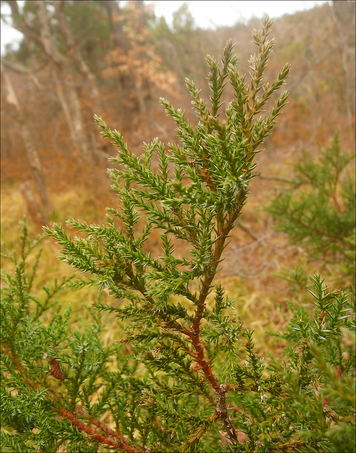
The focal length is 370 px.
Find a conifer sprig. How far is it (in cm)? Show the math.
Location: (182, 211)
Opposite edges: (140, 337), (267, 17)
Size in pixels = sqrt((267 - 140)**2 + (337 - 17)**2) = 344 px
True size ~ 17.0 cm
Distance = focal length * true size / size in pixels = 370 * 17.0 / 344 = 18.3 cm
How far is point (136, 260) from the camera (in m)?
0.182
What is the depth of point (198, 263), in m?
0.171
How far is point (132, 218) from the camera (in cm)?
19.3
